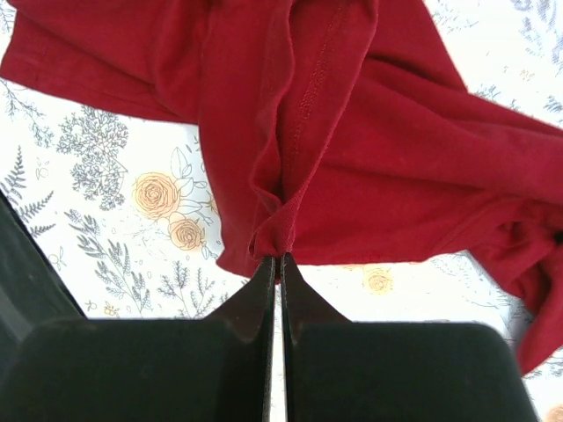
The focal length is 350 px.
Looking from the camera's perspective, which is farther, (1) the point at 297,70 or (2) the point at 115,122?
(2) the point at 115,122

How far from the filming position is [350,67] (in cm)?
20.1

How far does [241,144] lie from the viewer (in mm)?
244

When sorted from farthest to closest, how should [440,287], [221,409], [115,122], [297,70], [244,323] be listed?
[440,287]
[115,122]
[297,70]
[244,323]
[221,409]

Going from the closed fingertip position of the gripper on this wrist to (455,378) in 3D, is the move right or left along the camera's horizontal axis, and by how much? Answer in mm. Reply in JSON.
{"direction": "right", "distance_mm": 17}

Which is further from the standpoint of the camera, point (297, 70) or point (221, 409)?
point (297, 70)

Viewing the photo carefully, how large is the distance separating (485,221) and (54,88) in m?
0.35

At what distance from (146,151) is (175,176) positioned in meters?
0.03

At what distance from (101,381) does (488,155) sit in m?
0.27

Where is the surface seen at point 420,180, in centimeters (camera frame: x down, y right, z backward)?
(-2.7, 10.9, -27.2)

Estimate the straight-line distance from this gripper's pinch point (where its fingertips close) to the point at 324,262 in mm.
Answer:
150

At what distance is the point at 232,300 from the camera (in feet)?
0.31

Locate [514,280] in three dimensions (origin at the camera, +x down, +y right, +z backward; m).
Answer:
(0.057, 0.201, -0.296)

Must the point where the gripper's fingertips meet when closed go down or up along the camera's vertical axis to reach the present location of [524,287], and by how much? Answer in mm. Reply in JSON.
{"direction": "down", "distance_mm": 44}

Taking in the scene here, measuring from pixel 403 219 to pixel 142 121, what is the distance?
224mm

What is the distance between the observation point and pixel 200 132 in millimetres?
255

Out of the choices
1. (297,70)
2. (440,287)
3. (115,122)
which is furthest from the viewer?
(440,287)

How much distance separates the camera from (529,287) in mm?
294

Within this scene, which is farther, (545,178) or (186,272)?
(186,272)

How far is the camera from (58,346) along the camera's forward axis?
0.03 meters

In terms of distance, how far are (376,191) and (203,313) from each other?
0.595ft

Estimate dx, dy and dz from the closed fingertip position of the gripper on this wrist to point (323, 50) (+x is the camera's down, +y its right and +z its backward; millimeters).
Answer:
(-119, 26, -59)

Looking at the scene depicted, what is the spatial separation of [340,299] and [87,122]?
25.8 centimetres

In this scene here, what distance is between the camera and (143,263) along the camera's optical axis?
0.968ft

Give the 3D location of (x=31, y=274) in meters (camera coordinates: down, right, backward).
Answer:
(0.051, -0.215, -0.293)

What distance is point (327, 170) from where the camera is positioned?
27.1cm

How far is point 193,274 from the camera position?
298 millimetres
